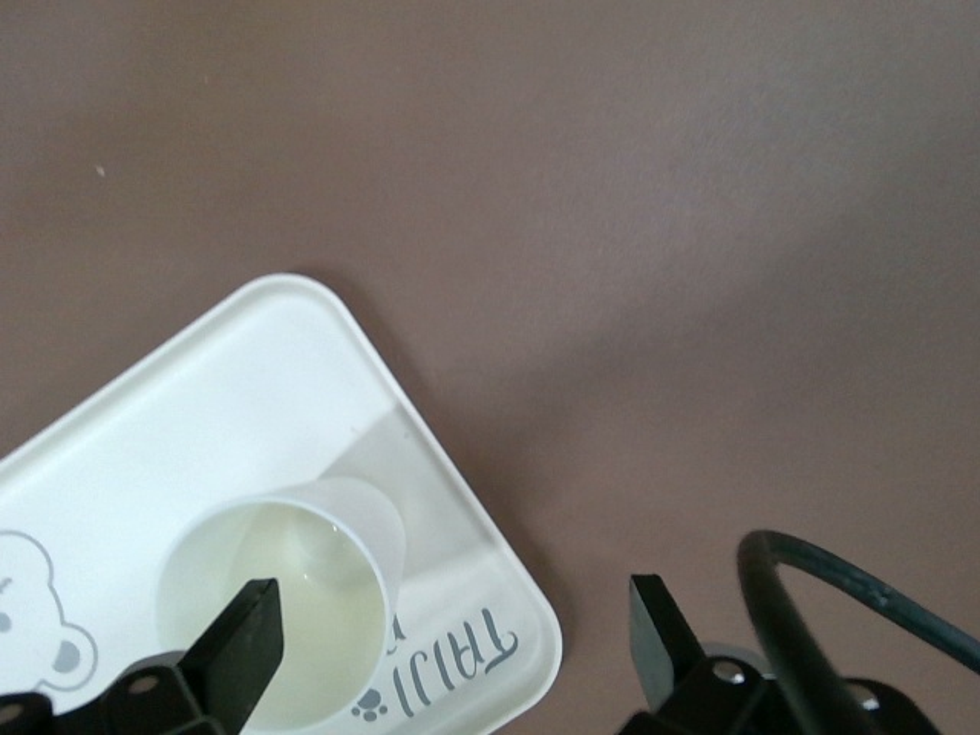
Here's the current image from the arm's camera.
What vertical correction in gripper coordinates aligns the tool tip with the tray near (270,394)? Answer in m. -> Move 0.037 m up.
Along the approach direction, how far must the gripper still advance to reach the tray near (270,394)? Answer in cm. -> It's 10.8 cm.
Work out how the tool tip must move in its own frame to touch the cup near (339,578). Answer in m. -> Move the gripper 0.054 m to the left, 0.039 m down and 0.084 m forward.
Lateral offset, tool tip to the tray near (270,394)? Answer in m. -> Best guess: 0.089 m to the left.
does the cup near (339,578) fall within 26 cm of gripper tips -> Yes
